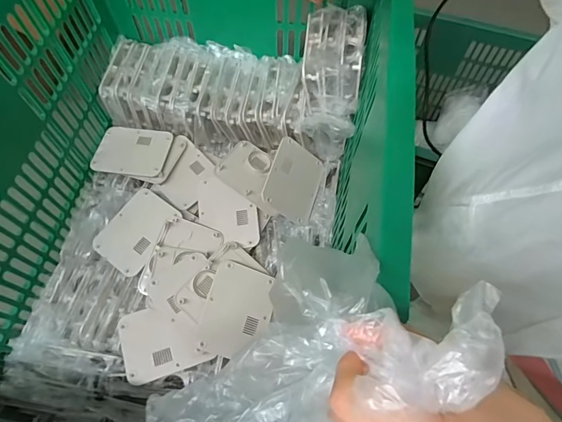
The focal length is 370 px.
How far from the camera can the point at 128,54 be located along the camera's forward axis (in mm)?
641

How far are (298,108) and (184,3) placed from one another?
0.248 m

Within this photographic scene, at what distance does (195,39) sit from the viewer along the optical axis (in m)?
0.635

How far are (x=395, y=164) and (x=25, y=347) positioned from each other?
54.9 cm

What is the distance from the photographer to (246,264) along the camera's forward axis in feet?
1.809

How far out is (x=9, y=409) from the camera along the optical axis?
0.470 meters

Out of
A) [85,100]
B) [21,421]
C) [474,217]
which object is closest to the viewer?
[474,217]

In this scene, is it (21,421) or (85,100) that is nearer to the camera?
(21,421)

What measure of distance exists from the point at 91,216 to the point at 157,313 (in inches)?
8.31

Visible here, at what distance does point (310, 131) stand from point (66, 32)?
1.279ft

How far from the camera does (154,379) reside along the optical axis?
48.4 centimetres

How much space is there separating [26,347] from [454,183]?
0.579 meters

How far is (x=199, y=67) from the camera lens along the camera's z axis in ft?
2.122

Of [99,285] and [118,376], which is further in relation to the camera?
[99,285]

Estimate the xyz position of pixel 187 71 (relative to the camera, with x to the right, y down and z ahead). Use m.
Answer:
(-0.162, -0.240, 0.628)

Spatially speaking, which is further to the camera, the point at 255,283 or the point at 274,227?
the point at 274,227

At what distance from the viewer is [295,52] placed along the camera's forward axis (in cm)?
63.2

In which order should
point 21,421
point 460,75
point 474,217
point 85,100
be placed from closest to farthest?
point 474,217 < point 21,421 < point 85,100 < point 460,75

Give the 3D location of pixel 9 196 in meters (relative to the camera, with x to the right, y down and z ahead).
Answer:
(-0.350, -0.018, 0.461)

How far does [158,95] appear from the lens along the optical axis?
599mm

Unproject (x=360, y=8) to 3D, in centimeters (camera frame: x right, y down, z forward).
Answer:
(11.5, -29.6, 54.5)

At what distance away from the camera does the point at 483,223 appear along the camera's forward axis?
0.273 meters

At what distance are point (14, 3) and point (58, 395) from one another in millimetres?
499
